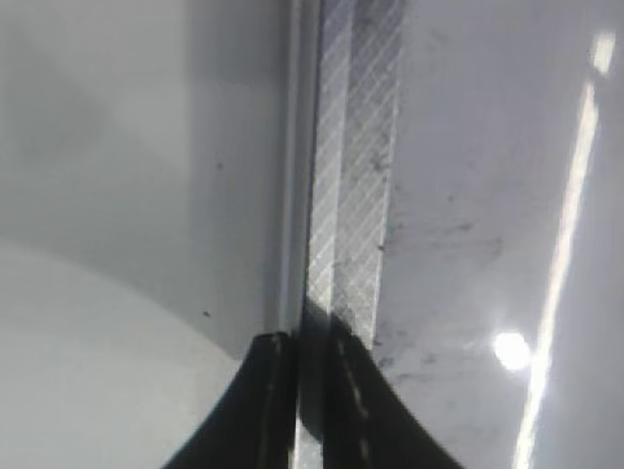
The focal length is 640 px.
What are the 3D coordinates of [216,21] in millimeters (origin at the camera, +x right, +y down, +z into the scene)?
(-16, -35, 105)

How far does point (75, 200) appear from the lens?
109 millimetres

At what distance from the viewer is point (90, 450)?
0.425ft

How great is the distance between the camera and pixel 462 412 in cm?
14.4

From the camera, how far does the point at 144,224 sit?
0.377 feet

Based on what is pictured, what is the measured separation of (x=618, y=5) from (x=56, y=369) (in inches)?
4.93

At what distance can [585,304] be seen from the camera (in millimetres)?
146

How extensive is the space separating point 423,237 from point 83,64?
69mm

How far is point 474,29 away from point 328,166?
0.04 meters

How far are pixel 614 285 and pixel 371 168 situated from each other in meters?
0.07

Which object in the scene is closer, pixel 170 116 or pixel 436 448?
pixel 436 448

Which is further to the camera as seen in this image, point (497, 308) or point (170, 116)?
point (497, 308)

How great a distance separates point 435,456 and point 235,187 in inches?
2.36

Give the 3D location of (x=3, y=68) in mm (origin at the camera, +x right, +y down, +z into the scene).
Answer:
(-48, -26, 97)

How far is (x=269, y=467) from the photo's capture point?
0.08 meters

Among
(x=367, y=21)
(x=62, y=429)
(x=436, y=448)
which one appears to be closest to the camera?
(x=436, y=448)

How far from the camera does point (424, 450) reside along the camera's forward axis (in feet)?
0.27

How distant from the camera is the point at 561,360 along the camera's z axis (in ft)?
0.49

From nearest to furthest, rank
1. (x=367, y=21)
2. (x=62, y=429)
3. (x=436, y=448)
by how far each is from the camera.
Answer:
(x=436, y=448), (x=367, y=21), (x=62, y=429)

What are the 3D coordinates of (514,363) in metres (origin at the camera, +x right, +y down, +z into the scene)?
(0.045, 0.028, 0.145)

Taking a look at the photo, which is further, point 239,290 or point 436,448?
point 239,290

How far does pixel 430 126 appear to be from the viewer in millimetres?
116

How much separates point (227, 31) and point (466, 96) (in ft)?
0.15
